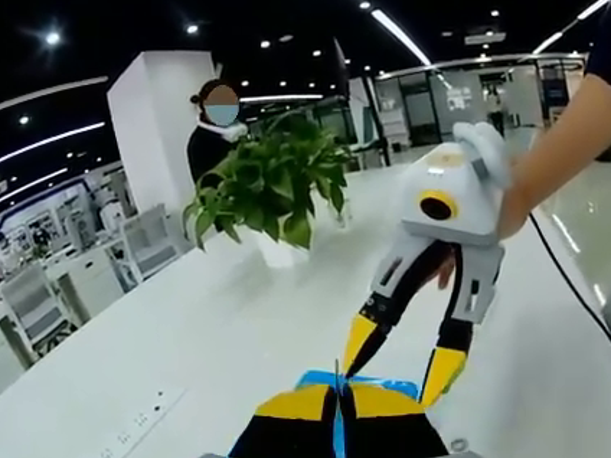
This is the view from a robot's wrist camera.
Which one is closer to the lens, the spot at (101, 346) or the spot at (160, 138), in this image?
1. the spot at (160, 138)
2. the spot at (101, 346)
2. the spot at (101, 346)

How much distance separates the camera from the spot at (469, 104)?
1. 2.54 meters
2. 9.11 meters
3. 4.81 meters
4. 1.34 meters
3. 4.81 meters

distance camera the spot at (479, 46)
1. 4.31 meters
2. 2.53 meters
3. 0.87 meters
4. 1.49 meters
1. 4.31 meters

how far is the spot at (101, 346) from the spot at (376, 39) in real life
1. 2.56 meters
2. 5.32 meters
2. 5.32 meters

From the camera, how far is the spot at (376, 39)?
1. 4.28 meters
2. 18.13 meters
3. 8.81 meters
1. 4.28 meters

